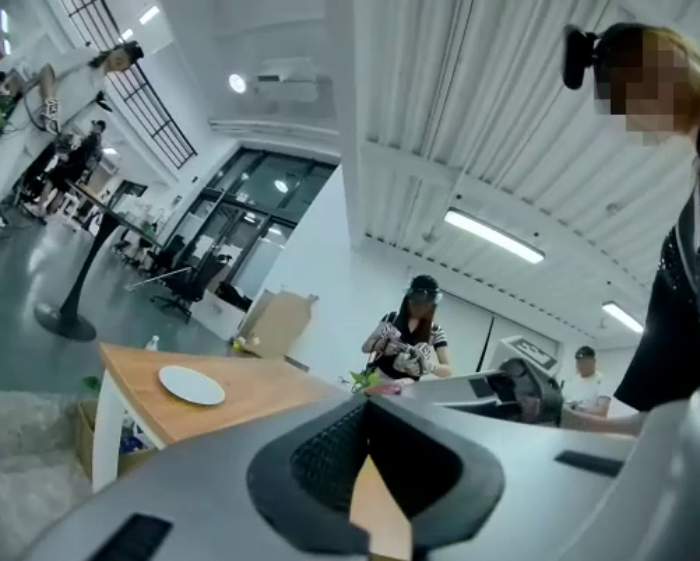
Depth-wise, which is further back, pixel (x=278, y=148) or pixel (x=206, y=283)?
=> Pixel (x=278, y=148)
What's the as-the-crow-flies distance from pixel (x=234, y=121) to pixel (x=397, y=251)? Roughly is fine.
=> 585 centimeters
How far away does pixel (x=207, y=192) sit from the point where this was shot? Roughly is fine.
=> 487 centimeters
Pixel (x=534, y=266) — depth? Roughly is fine.
=> 230 centimeters
Distance between pixel (x=330, y=258) and pixel (x=207, y=192) please
Roughly is fine.
=> 410 centimeters
